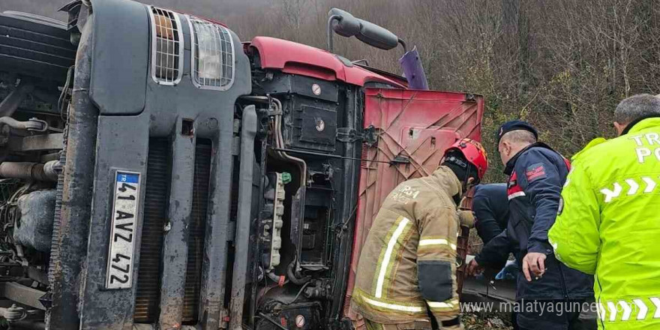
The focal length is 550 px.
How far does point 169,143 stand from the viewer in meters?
2.85

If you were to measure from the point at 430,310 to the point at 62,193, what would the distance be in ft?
5.97

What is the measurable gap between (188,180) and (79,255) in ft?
2.06

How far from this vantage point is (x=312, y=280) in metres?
3.50

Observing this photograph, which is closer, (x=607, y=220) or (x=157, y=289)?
(x=607, y=220)

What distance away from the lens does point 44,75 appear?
324 cm

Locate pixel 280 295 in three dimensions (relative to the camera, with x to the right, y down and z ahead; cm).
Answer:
(-30, 80, 338)

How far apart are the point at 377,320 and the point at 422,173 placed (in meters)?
1.45

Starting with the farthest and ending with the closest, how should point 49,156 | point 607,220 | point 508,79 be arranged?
point 508,79
point 49,156
point 607,220

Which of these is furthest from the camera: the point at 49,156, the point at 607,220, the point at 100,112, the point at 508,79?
the point at 508,79

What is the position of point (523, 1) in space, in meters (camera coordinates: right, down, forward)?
(5.73, -4.84, 16.31)

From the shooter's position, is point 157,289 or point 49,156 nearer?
point 157,289

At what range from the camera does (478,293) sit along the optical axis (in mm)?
4582

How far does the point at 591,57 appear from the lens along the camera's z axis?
11.9m

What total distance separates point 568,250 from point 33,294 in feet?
9.12

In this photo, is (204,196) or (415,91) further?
(415,91)

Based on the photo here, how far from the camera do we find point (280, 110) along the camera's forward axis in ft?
10.7

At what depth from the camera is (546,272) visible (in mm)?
2973

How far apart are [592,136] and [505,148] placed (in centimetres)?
827

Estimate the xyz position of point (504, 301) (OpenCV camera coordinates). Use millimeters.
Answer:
(1411, 1102, 4453)

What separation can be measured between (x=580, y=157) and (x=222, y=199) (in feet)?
5.81

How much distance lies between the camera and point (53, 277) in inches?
103

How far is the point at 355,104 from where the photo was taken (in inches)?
146
